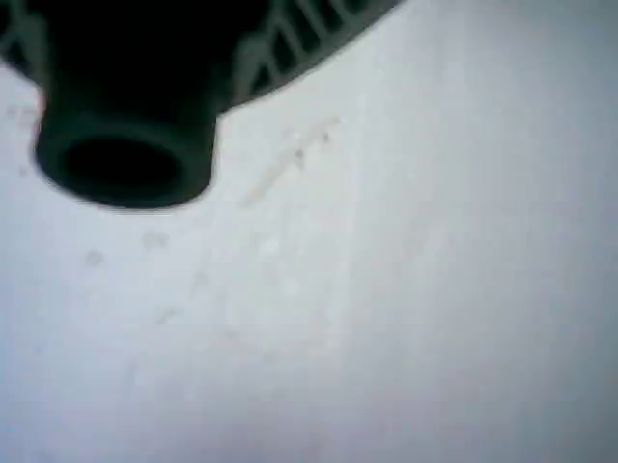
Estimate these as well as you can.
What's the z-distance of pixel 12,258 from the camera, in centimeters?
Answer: The depth is 21.6 centimeters.
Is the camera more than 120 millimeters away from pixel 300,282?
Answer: yes
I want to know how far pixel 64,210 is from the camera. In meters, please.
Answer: Maybe 0.212 meters.
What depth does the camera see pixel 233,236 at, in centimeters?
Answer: 22.1 centimeters from the camera.
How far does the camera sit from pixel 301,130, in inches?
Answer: Estimated at 8.3 inches.
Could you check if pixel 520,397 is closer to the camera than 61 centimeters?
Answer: yes
